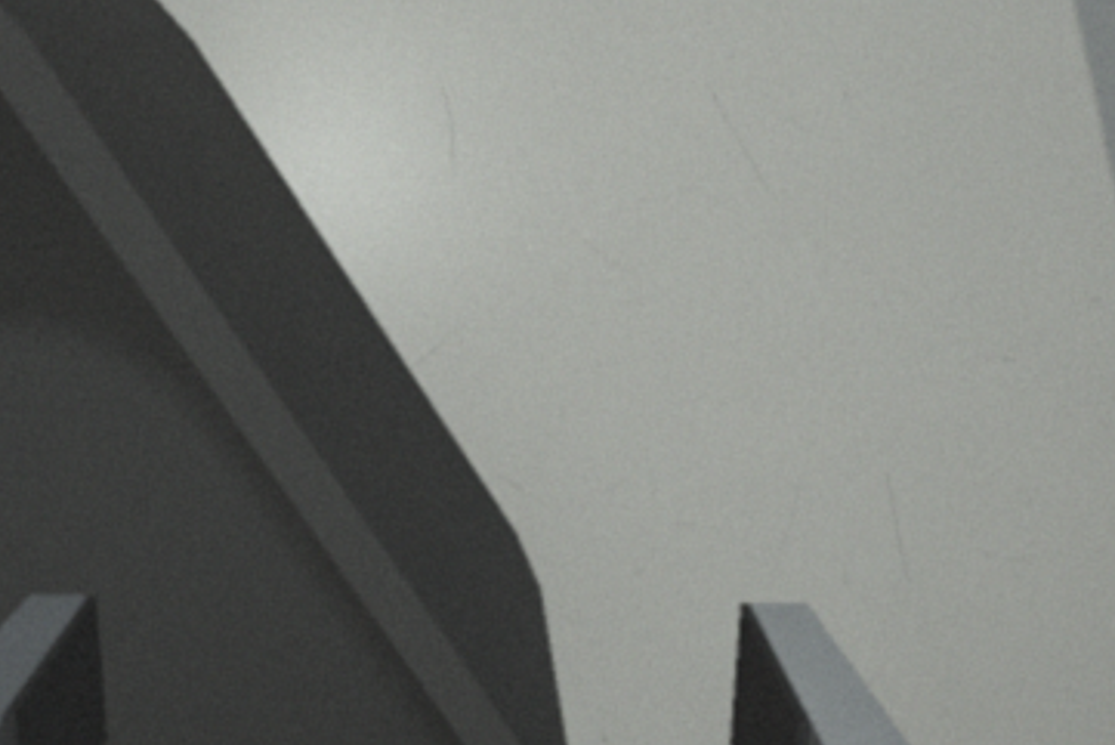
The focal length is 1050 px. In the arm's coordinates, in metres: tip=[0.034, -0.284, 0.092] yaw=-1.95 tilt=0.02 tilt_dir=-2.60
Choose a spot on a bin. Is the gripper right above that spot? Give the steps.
Bin: pixel (60, 440)
Going straight down, the gripper lands at: (420, 632)
Offset right in the picture ≈ -0.075 m
Offset up in the picture ≈ -0.003 m
Picture right, in the arm's axes = (cos(yaw), sin(yaw)) = (cos(-1.95), sin(-1.95)) = (-0.370, -0.929)
Picture up, in the arm's axes = (-sin(yaw), cos(yaw)) = (0.929, -0.370)
Move = offset right × picture right + offset up × picture up = -0.075 × (-0.370, -0.929) + (-0.003) × (0.929, -0.370) = (0.025, 0.071) m
New position = tip + move = (0.034, -0.284) + (0.025, 0.071) = (0.059, -0.213) m
Distance to move = √(0.025² + 0.071²) = 0.075 m
Lined up (within 0.02 m)? 0.075 ≥ 0.02, so no
